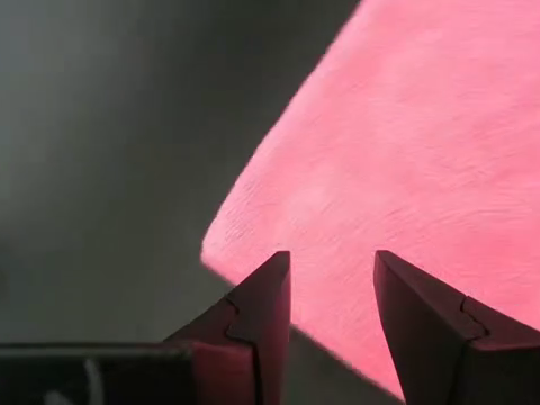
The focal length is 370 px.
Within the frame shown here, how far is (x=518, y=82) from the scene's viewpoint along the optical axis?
6.12 inches

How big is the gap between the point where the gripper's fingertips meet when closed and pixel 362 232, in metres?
0.065

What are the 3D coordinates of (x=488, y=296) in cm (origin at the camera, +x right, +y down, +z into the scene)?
(9.5, 4.1, 14.9)

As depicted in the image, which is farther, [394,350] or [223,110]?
[223,110]

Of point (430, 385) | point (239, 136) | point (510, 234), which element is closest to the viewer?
point (430, 385)

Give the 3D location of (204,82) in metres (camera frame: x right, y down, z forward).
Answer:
(-0.036, -0.066, 0.205)

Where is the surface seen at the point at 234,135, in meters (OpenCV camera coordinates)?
(-0.018, -0.035, 0.195)

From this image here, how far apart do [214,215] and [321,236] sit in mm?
57

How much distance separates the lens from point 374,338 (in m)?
0.161

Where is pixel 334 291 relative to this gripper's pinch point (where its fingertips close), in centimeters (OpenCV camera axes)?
(1.1, 2.2, 6.0)

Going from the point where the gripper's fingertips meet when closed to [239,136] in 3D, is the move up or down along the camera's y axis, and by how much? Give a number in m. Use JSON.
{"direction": "up", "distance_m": 0.055}

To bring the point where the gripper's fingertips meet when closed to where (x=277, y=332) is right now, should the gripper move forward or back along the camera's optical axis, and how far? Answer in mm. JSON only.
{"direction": "back", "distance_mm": 31}

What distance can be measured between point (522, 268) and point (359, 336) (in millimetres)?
77

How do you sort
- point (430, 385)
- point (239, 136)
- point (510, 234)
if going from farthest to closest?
point (239, 136) → point (510, 234) → point (430, 385)

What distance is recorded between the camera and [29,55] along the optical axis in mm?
247

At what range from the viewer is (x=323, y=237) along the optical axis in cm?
17.3

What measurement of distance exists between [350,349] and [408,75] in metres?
0.132

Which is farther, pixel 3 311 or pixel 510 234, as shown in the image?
pixel 3 311

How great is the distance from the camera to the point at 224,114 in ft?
0.651

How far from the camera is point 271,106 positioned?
0.191 metres

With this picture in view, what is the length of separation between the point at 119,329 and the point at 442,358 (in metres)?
0.180

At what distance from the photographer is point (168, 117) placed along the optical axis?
209 mm

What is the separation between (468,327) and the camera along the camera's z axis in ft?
0.194

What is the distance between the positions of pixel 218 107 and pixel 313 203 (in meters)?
0.075

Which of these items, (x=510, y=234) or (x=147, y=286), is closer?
(x=510, y=234)

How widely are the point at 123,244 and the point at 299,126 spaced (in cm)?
11.6

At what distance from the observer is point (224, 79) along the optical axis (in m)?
0.201
